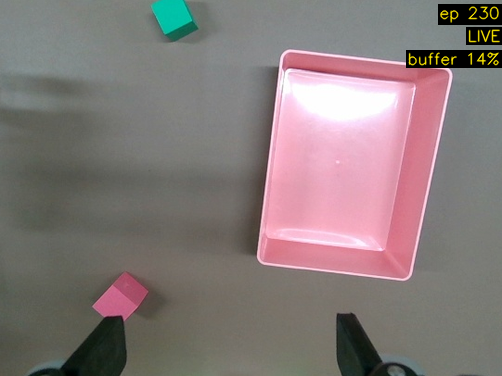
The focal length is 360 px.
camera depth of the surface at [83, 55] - 0.61 meters
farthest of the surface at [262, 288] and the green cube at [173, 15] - The surface at [262, 288]
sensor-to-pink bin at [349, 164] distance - 0.62 meters
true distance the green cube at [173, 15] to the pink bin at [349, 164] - 0.37 meters
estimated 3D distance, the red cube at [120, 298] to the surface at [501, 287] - 0.69 meters
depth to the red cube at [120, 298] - 0.63 meters
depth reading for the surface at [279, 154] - 0.62 meters
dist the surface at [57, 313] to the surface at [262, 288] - 0.41 meters
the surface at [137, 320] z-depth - 0.70 meters
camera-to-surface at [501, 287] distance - 0.65 meters
